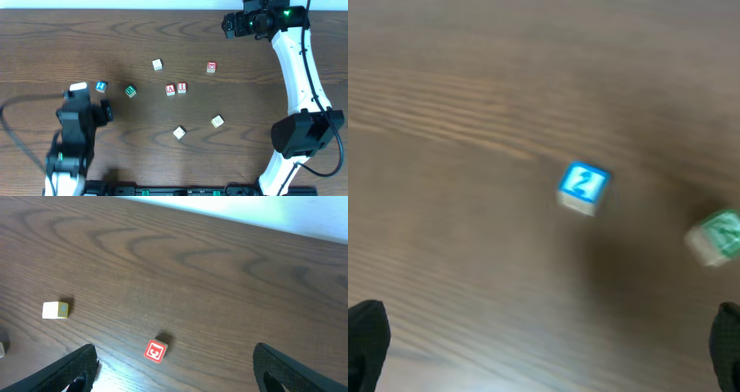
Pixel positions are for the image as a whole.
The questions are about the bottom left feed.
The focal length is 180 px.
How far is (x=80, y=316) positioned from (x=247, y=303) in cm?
32.8

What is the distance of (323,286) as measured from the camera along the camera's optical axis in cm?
32.1

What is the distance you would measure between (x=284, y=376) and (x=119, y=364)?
1.035 ft

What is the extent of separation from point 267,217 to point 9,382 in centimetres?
60.6

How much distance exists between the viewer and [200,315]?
1.090 ft

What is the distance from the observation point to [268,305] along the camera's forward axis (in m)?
0.324

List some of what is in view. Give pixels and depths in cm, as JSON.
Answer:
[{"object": "white block", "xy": [55, 309], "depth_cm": 33.0}, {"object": "red block", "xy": [155, 351], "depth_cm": 29.7}]

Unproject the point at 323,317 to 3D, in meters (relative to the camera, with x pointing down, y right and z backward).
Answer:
(0.043, 0.269, -0.311)

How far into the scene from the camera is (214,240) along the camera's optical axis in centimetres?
35.9

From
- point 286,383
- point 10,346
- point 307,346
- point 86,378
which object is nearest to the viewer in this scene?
point 286,383

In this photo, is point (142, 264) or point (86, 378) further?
point (142, 264)

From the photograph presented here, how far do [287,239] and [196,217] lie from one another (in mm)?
188

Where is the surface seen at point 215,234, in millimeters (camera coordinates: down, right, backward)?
(-119, 88, -362)

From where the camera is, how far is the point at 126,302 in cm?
35.1

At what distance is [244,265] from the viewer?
0.343m

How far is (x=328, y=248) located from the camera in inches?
13.17

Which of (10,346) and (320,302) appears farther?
(10,346)

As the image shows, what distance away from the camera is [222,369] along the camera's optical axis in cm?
30.9
